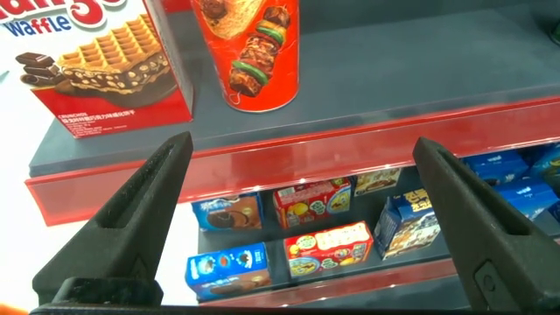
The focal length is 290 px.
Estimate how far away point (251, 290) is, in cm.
49.0
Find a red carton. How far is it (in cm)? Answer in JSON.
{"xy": [308, 201], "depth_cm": 51.9}
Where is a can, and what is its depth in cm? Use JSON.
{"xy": [249, 27], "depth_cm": 18.2}
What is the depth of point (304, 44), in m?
0.291
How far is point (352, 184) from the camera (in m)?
0.558
